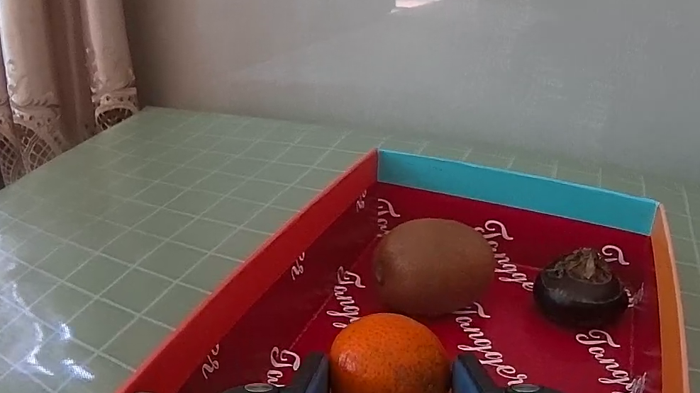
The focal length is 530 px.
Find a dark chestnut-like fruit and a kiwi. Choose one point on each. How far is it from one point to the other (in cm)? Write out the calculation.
Dark chestnut-like fruit: pixel (579, 286), depth ≈ 24.5 cm
Kiwi: pixel (433, 265), depth ≈ 24.2 cm
Gap in the image plane ≈ 7.2 cm
Depth gap = 24.5 - 24.2 = 0.3 cm
Total distance = sqrt(gap in the image plane^2 + depth gap^2) = sqrt(7.2^2 + 0.3^2) = 7.2 cm
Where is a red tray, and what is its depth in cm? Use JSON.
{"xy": [245, 297], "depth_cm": 20.3}
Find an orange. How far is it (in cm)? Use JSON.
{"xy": [389, 374], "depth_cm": 13.0}
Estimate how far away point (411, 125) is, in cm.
50.8
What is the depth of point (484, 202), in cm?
29.3
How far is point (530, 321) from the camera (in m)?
0.260
